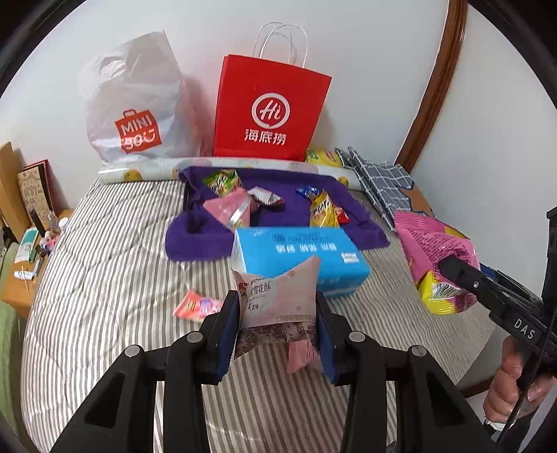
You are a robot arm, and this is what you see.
**Question:** Give the depth of the spot at pixel x=240, y=374 relative to the camera.
a: 44 mm
b: 89 mm
c: 179 mm
**Answer:** c

**Question:** Which of these is closer to the viewer: the spot at pixel x=382, y=258 or the spot at pixel x=238, y=297?
a: the spot at pixel x=382, y=258
b: the spot at pixel x=238, y=297
**Answer:** b

**Question:** Depth ordering question: the spot at pixel x=280, y=103 in front of the spot at pixel x=269, y=301 relative to the camera?
a: Yes
b: No
**Answer:** b

**Question:** What's the camera depth reading for the spot at pixel x=204, y=83?
a: 738 mm
b: 208 mm
c: 392 mm
**Answer:** c

**Question:** What's the depth to the spot at pixel x=375, y=244?
a: 693 mm
b: 199 mm
c: 372 mm
d: 107 mm
**Answer:** c

